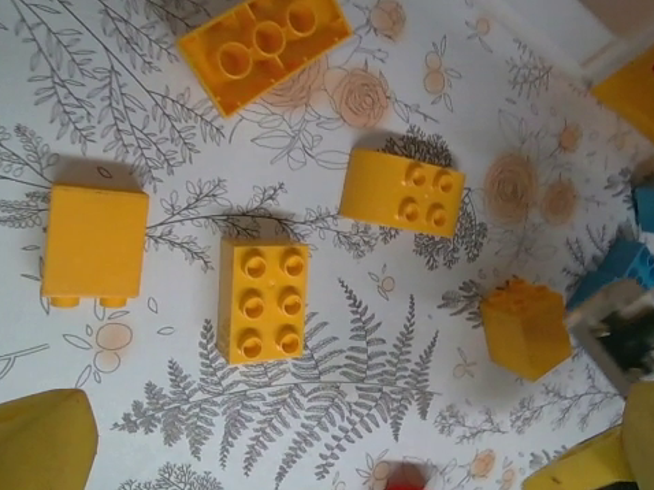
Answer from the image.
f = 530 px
**If the six-stud yellow brick at x=263, y=288 were spun around to face directly toward the four-stud yellow brick at x=393, y=192, which side of the picture would it be facing, right or left?**
Right

**Someone behind the camera has a finger on the six-stud yellow brick at x=263, y=288. Should I tell them to slide it left or right to reach the four-stud yellow brick at x=393, y=192?**
Right

